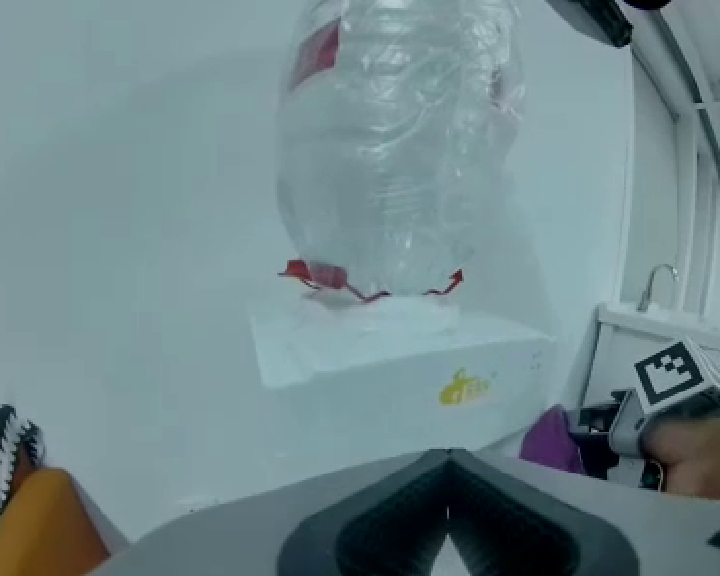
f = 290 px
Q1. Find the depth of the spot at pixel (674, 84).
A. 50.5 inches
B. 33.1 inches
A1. A.

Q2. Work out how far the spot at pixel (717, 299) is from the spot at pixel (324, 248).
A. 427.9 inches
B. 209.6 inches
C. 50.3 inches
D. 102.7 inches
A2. B.

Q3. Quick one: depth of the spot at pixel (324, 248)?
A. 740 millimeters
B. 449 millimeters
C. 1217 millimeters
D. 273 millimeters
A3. D.

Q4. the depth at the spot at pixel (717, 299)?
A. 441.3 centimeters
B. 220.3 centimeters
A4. B.

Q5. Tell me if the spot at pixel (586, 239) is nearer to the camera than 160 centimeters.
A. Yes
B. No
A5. A.

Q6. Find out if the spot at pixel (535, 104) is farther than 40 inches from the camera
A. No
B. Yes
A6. A.

